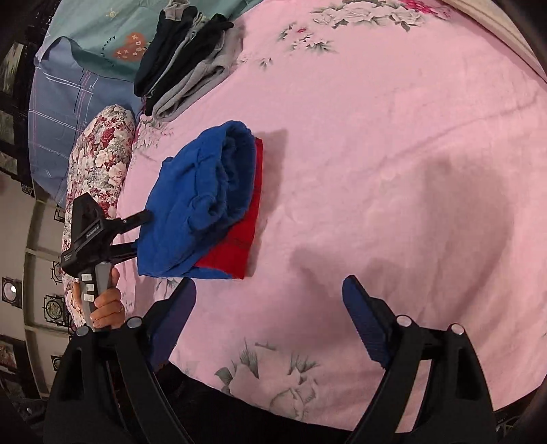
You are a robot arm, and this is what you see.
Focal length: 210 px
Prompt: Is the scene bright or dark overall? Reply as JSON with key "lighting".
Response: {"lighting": "bright"}

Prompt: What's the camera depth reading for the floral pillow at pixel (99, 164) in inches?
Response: 20.0

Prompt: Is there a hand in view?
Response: Yes, at the left.

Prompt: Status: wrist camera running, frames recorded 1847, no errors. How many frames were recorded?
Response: The camera recorded 1847 frames.

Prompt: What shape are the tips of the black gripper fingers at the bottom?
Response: Rounded

